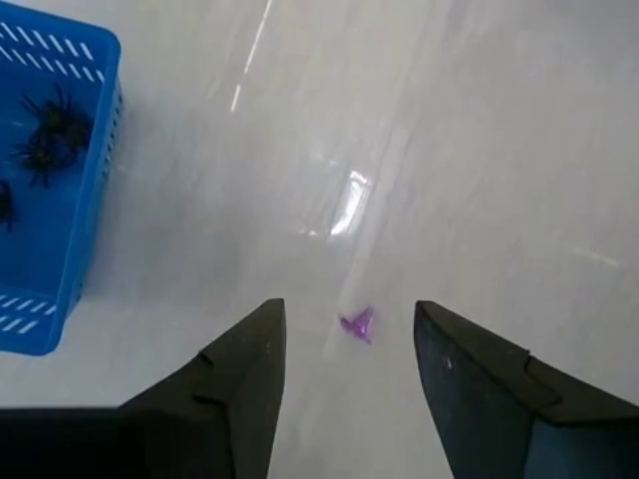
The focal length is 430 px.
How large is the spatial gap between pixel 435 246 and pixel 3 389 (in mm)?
274

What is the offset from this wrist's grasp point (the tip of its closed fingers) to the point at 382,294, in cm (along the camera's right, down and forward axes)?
(3.2, 1.5, 16.8)

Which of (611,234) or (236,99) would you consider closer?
(236,99)

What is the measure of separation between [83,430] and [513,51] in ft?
1.066

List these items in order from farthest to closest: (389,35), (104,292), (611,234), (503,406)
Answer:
(611,234) > (389,35) > (104,292) > (503,406)

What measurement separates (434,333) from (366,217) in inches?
7.34

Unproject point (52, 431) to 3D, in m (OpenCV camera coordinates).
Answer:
(-0.022, 0.016, 0.034)

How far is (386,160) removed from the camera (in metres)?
0.276

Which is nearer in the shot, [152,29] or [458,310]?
[152,29]

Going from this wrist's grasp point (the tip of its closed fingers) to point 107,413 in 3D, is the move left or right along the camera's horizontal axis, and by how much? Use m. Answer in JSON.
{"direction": "left", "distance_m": 0.026}

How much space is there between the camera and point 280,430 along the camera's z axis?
0.270 m

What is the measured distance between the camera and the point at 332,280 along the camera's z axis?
0.893 feet

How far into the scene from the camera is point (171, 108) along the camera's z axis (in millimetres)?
254

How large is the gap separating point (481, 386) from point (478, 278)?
0.229 metres

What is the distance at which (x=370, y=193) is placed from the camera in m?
0.275

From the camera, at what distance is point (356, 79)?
27.1 centimetres

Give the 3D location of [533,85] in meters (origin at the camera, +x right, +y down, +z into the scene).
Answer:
(0.143, -0.103, 0.290)

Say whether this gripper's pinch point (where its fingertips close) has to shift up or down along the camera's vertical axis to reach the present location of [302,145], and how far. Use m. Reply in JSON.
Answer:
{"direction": "up", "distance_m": 0.078}

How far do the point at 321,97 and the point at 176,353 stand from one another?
0.180 meters

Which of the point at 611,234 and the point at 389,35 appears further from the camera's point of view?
the point at 611,234

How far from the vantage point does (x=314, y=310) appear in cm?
27.1

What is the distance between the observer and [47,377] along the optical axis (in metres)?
0.247

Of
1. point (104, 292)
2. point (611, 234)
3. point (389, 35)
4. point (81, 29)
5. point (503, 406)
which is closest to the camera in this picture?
point (503, 406)

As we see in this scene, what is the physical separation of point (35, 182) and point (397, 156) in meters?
0.214

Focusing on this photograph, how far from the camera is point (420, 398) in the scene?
28.4 cm

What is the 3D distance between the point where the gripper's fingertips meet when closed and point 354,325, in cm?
16.9

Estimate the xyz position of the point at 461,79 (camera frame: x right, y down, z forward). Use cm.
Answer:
(9.2, -10.4, 28.2)
